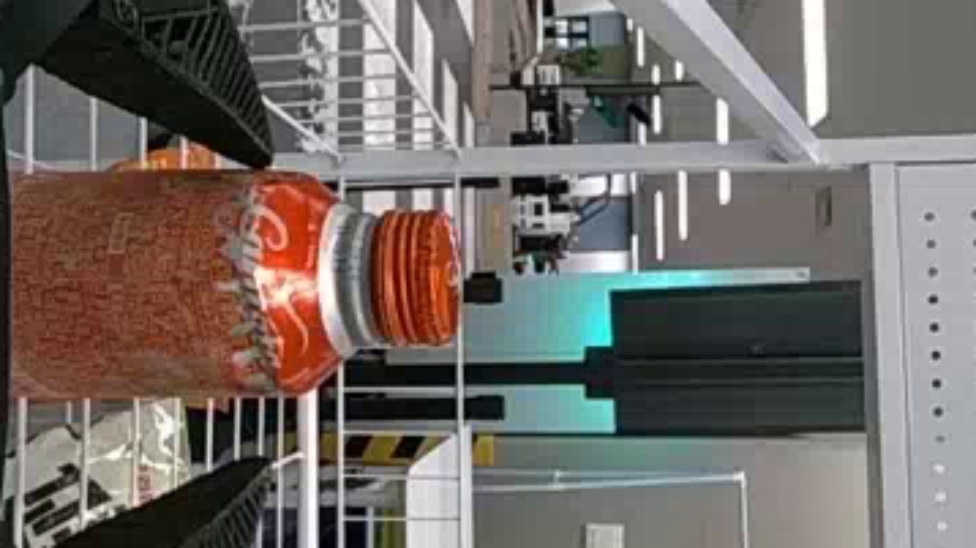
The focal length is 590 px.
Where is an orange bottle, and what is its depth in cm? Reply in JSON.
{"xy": [184, 279], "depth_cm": 14.0}
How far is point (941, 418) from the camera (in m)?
0.34
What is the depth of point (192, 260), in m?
0.14
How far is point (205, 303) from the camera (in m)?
0.14
